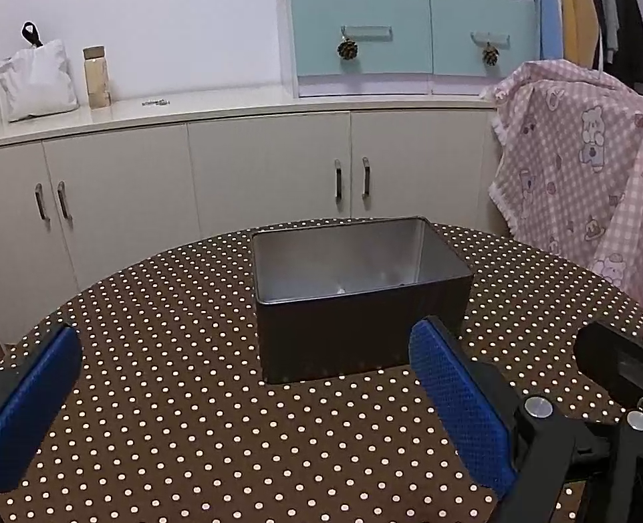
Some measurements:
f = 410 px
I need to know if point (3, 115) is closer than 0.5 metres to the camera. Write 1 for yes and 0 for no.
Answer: 0
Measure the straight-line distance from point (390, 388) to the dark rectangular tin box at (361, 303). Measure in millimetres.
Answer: 65 millimetres
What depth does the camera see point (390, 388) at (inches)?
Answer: It's about 10.3 inches away.
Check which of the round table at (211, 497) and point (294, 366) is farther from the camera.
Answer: It would be point (294, 366).
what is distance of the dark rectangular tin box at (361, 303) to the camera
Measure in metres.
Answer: It's about 0.244 metres away.
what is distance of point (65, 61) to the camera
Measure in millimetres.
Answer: Close to 1034 millimetres.
